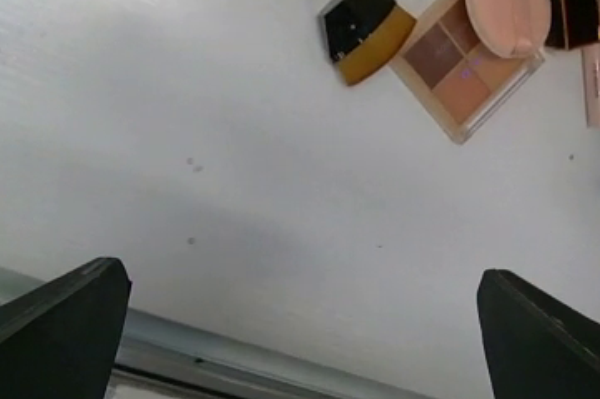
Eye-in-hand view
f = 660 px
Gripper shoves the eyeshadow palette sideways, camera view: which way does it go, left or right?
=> right
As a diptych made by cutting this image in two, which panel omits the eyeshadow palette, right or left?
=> left
